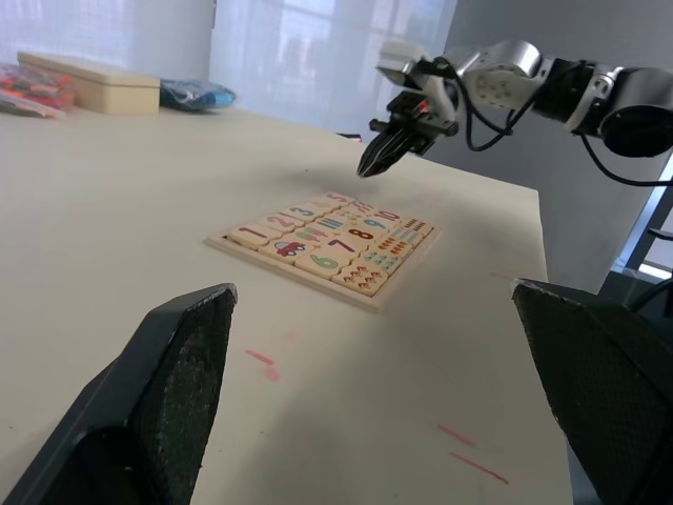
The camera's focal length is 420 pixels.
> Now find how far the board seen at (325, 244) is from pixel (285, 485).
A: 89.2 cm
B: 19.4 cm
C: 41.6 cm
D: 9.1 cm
B
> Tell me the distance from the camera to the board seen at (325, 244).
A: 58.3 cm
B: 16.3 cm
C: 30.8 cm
C
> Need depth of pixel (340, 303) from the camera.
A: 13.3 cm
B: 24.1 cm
B
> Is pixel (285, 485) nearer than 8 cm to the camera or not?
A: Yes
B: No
B
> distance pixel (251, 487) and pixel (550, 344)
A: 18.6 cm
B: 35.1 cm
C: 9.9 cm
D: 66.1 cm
C
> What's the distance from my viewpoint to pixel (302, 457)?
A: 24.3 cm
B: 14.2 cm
B
